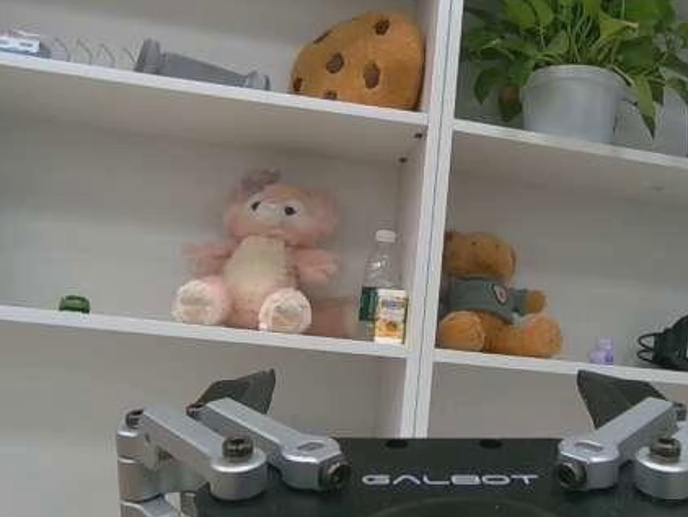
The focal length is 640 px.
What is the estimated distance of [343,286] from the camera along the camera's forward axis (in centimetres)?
113.8

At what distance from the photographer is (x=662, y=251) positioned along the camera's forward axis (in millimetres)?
1206

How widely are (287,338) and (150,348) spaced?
32.9 cm

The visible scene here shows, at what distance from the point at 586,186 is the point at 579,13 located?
0.316 meters

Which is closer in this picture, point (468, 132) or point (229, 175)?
point (468, 132)

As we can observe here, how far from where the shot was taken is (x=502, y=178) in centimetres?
116.4

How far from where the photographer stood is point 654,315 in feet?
3.903

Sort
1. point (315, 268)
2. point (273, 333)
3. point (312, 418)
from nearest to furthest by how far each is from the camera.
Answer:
point (273, 333)
point (315, 268)
point (312, 418)

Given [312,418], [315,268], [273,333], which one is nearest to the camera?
[273,333]

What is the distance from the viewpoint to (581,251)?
1.190 metres

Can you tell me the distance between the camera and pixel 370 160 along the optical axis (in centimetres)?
115.5

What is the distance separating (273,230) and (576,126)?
51.1 cm

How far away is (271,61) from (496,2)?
0.426 metres

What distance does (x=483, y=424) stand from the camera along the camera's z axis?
44.40 inches

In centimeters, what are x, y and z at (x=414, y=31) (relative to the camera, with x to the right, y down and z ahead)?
(11.8, -37.4, 103.4)

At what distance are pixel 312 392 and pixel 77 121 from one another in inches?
23.98

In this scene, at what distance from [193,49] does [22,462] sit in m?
0.745

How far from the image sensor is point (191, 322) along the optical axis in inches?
36.19

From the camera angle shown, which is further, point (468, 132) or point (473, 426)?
point (473, 426)

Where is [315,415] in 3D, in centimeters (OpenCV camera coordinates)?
(-4.6, 26.7, 111.0)

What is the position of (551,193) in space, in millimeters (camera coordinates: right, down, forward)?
(400, -126, 1197)

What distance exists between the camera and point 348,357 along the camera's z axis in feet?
3.691

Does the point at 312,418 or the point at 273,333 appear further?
the point at 312,418
